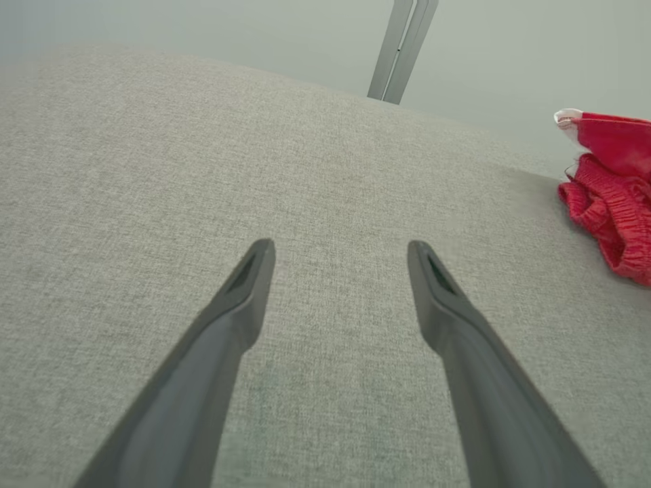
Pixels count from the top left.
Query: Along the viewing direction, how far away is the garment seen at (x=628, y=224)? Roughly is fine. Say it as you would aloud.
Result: twenty-three centimetres
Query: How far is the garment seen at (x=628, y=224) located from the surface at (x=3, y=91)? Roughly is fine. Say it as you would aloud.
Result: forty-nine centimetres
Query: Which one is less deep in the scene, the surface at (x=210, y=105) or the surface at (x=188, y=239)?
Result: the surface at (x=188, y=239)
